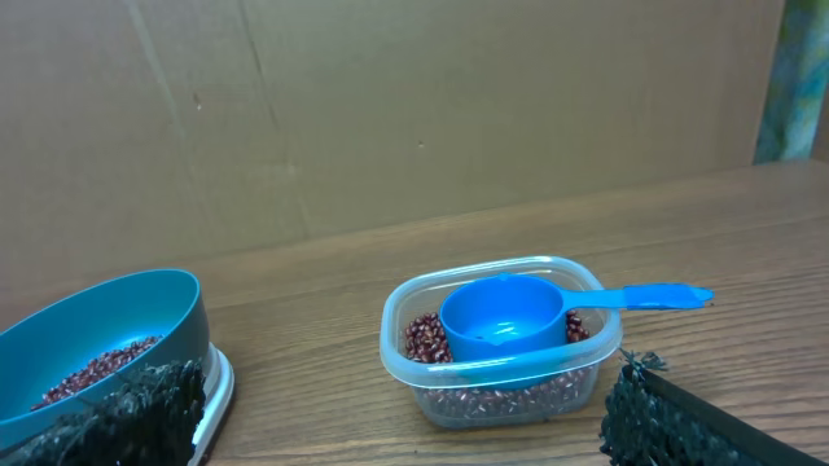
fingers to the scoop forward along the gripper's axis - 206 mm
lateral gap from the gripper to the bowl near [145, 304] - left 249 mm
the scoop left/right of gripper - right
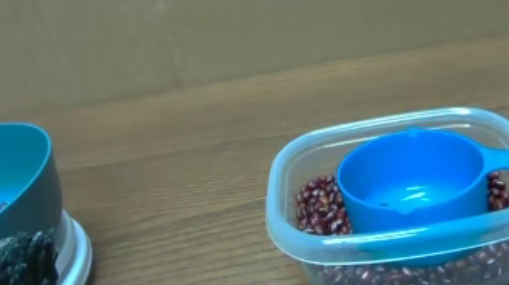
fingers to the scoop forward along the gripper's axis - 207 mm
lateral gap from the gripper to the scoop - right 71 mm
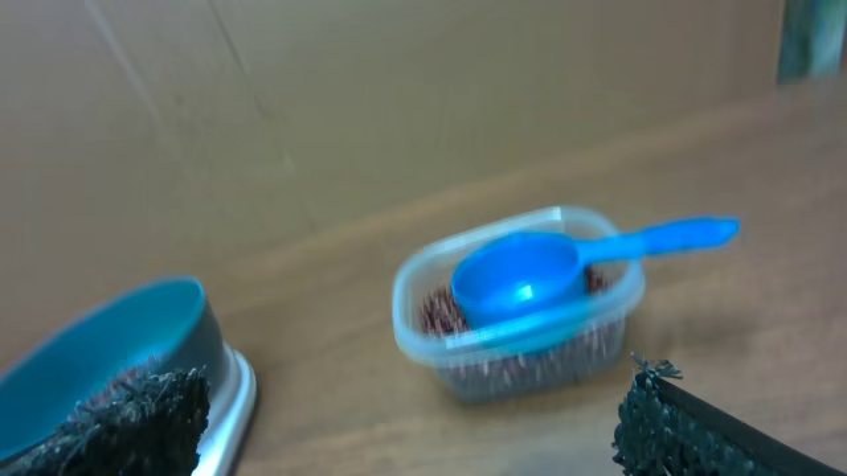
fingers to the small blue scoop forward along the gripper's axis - 212 mm
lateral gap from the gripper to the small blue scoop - right 74 mm
